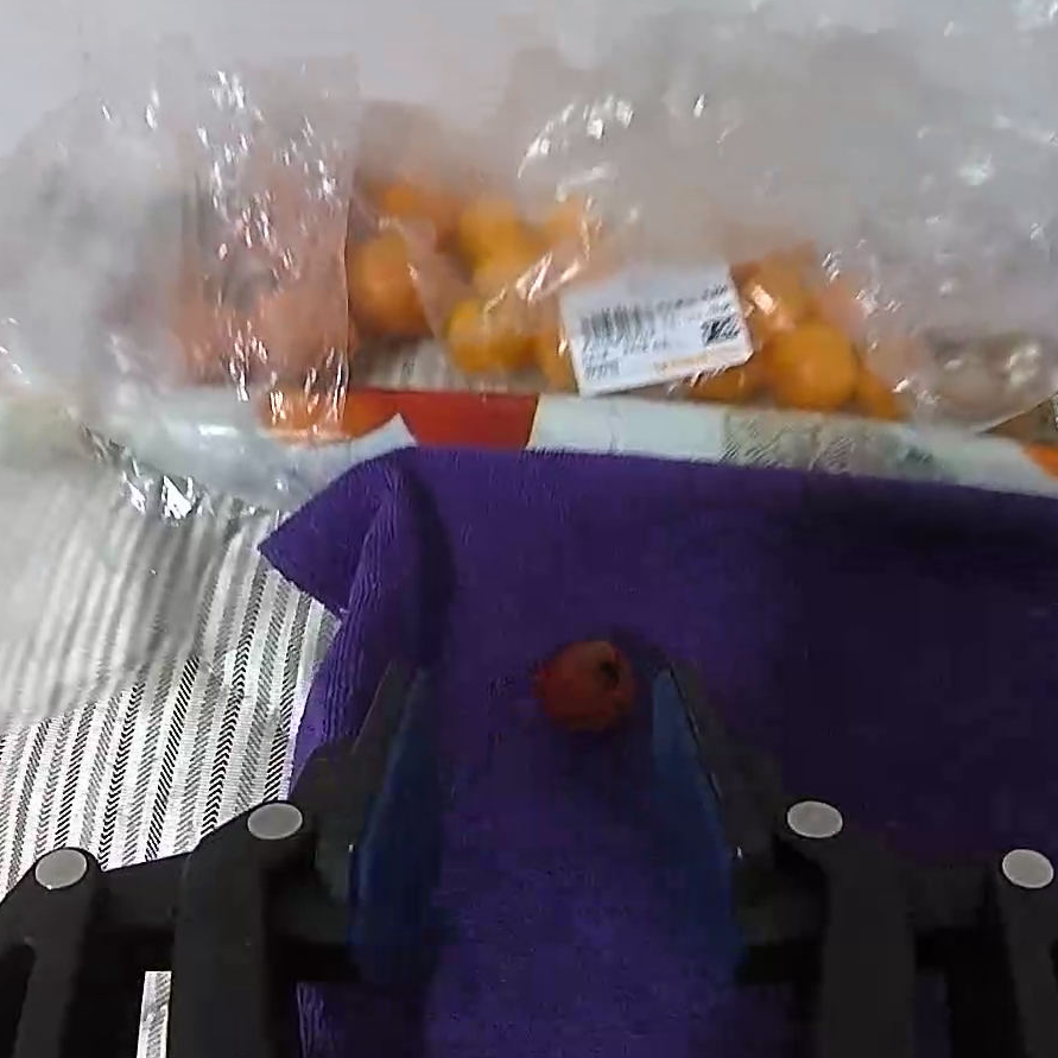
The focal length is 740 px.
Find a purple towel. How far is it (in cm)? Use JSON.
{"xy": [853, 623], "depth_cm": 19.5}
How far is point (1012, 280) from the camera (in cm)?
21.8
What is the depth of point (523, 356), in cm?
23.6
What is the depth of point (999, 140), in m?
0.205
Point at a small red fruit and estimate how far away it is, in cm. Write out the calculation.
Location: (585, 683)
Edges: (543, 710), (631, 666)
Apparent span = √((631 - 543)² + (710 - 666)²) = 98 px
Real span ≈ 2.4 cm
Depth = focal length · real span / apparent span = 740 · 2.4 / 98 = 18.1 cm
